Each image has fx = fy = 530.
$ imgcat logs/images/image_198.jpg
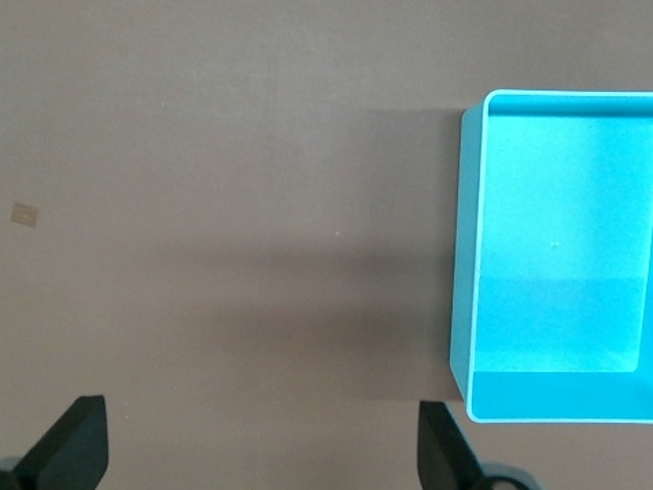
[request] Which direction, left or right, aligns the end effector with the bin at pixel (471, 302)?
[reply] right
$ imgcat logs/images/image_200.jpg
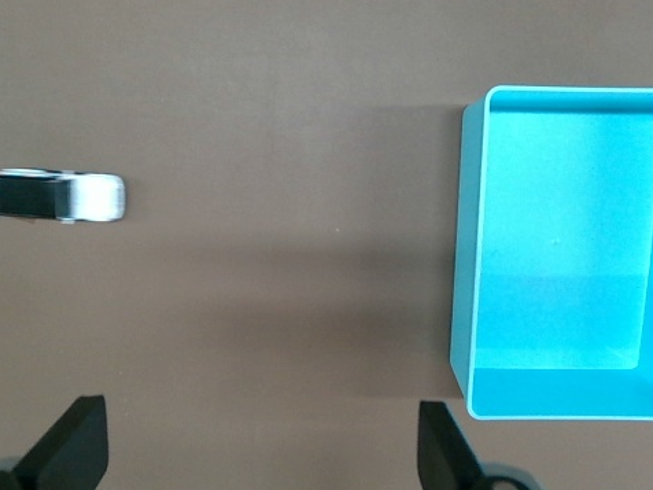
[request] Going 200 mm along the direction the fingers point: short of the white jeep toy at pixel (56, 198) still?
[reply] Yes.
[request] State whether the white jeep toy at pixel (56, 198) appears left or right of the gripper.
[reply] left
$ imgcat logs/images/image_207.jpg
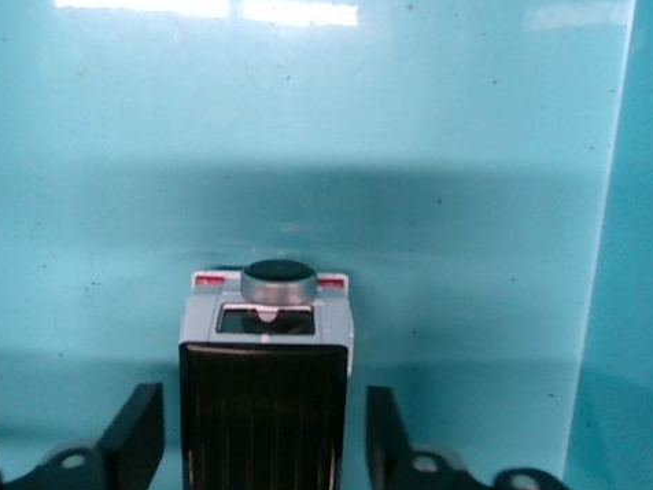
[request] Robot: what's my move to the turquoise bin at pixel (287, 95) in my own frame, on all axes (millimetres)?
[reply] right by 6, up by 99 and forward by 21
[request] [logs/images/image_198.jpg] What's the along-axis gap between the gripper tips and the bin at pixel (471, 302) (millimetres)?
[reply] 346
